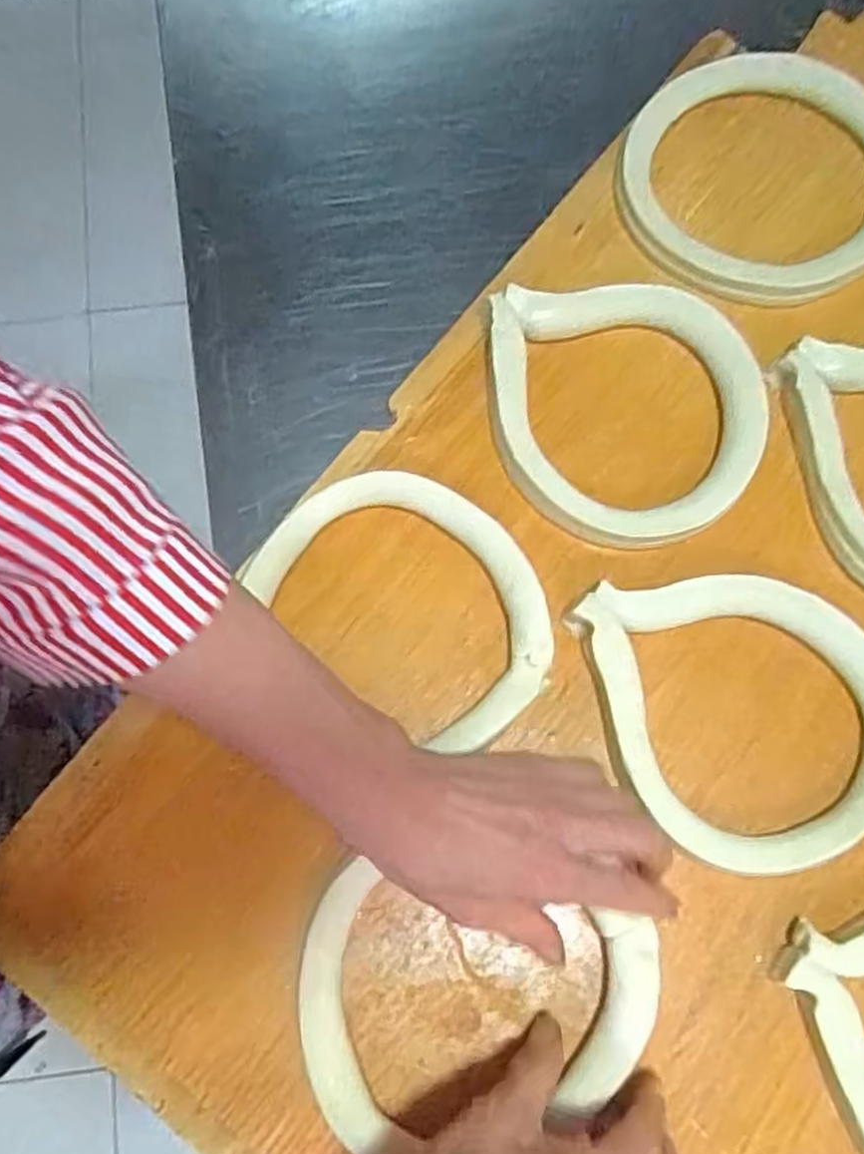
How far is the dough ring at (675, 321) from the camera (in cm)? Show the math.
Edges: (491, 415), (770, 415)
Physical size ≈ 15.9 cm
Size in pixels = 770 - 491 = 279 px
Focal length ≈ 800 px
Distance = focal length * physical size / size in pixels = 800 * 15.9 / 279 = 45.6 cm
